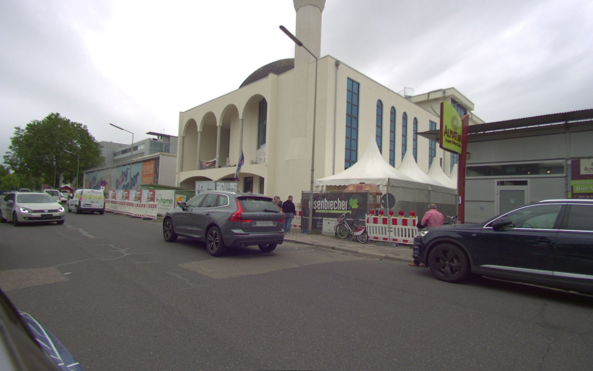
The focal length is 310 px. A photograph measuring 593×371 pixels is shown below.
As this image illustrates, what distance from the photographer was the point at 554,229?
518 centimetres

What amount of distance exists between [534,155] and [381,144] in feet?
48.8

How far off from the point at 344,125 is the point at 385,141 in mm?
6252

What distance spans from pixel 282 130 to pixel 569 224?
21419mm

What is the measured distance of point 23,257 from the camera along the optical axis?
690cm

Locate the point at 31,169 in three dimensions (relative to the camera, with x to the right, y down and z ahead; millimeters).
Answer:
(-64815, -3622, 76724)

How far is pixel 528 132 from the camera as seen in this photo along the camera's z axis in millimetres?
13003

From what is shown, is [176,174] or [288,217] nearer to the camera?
[288,217]

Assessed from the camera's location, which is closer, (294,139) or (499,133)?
(499,133)

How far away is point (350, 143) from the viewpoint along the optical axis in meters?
24.0

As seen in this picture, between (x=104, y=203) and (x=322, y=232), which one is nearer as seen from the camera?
(x=322, y=232)

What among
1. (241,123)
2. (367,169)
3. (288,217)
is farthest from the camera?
(241,123)

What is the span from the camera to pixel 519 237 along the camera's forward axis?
5407 millimetres

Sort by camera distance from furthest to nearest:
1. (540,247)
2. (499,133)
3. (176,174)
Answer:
(176,174), (499,133), (540,247)

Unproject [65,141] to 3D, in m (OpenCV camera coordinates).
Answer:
(-56.43, -10.40, 76.60)

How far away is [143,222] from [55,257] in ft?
39.2

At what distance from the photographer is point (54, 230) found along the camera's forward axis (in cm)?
1172

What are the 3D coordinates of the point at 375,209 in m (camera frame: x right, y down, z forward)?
(4.85, 1.38, 17.83)

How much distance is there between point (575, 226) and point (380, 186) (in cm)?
1114

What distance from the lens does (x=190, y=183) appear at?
127ft

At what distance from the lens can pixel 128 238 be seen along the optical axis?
405 inches

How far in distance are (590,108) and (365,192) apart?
352 inches

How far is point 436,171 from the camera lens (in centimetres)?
2612
